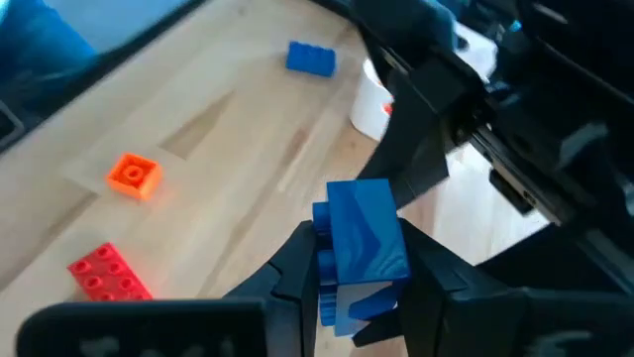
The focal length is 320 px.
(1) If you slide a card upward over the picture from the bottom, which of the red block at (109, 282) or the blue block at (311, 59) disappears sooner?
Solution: the red block
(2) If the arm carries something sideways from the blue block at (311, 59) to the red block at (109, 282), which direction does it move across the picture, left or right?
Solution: left
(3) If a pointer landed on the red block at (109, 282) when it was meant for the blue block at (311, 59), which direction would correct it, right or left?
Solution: right
